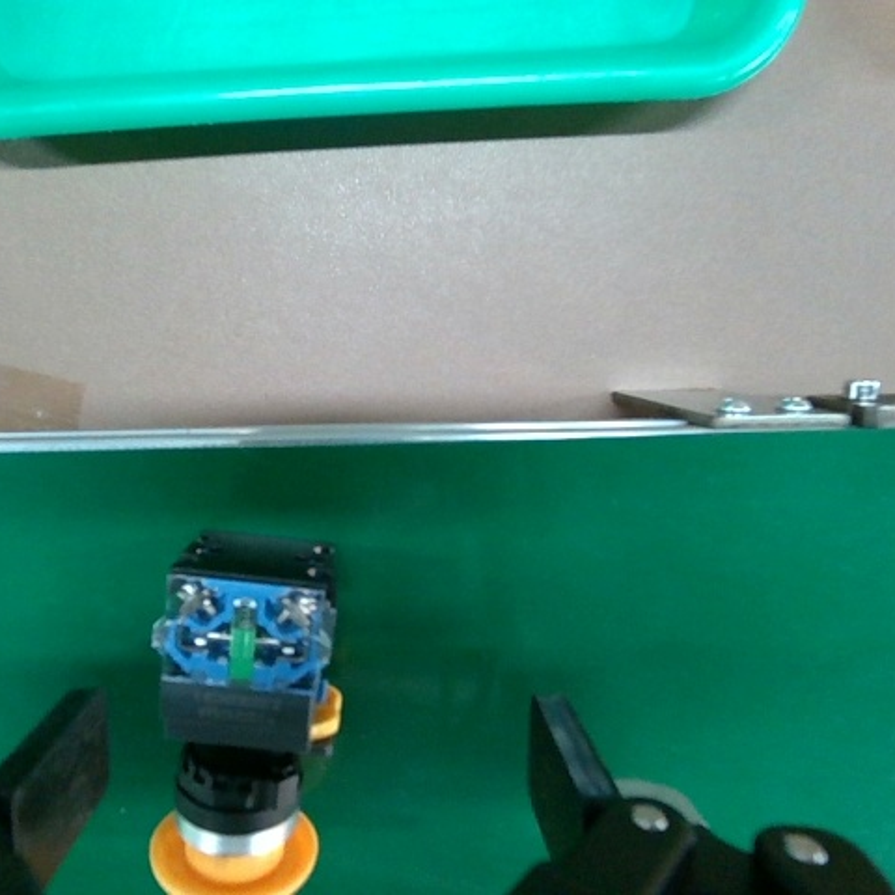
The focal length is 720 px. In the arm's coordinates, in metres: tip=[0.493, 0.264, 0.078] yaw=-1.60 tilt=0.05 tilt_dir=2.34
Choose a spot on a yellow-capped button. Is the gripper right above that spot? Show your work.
Yellow-capped button: at (247, 716)
Where the gripper would land: (324, 713)
Offset right in the picture ~ -0.014 m
Offset up in the picture ~ 0.009 m
Picture right, in the arm's axes = (cos(yaw), sin(yaw)) = (cos(-1.60), sin(-1.60)) = (-0.029, -1.000)
Picture up, in the arm's axes = (-sin(yaw), cos(yaw)) = (1.000, -0.029)
Move = offset right * picture right + offset up * picture up = -0.014 * (-0.029, -1.000) + 0.009 * (1.000, -0.029) = (0.009, 0.014) m
Target = tip + move = (0.493, 0.264) + (0.009, 0.014) = (0.502, 0.278) m
Length of the move = sqrt(0.009**2 + 0.014**2) = 0.017 m
Lined up (within 0.02 m)? 0.017 < 0.02, so yes
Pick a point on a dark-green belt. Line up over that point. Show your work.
Dark-green belt: at (703, 618)
Where the gripper would land: (324, 713)
Offset right in the picture ~ 0.092 m
Offset up in the picture ~ 0.016 m
Picture right, in the arm's axes = (cos(yaw), sin(yaw)) = (cos(-1.60), sin(-1.60)) = (-0.029, -1.000)
Picture up, in the arm's axes = (-sin(yaw), cos(yaw)) = (1.000, -0.029)
Move = offset right * picture right + offset up * picture up = 0.092 * (-0.029, -1.000) + 0.016 * (1.000, -0.029) = (0.013, -0.092) m
Target = tip + move = (0.493, 0.264) + (0.013, -0.092) = (0.506, 0.172) m
Length of the move = sqrt(0.013**2 + (-0.092)**2) = 0.093 m
Lined up before moving (within 0.02 m)? 0.093 >= 0.02, so no
